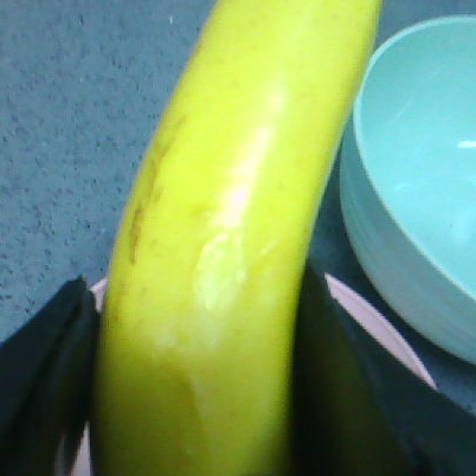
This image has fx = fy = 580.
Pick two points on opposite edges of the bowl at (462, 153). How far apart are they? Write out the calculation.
Actual span ≈ 17.9 cm
Opposite edges: (462, 17), (462, 357)
Span in pixels = 357 − 17 = 340 px
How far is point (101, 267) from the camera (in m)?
0.31
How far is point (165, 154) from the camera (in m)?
0.11
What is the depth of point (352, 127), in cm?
26.0
